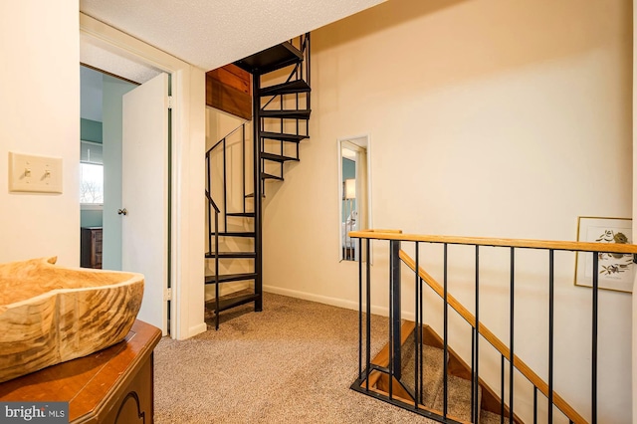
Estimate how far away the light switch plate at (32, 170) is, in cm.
99.6
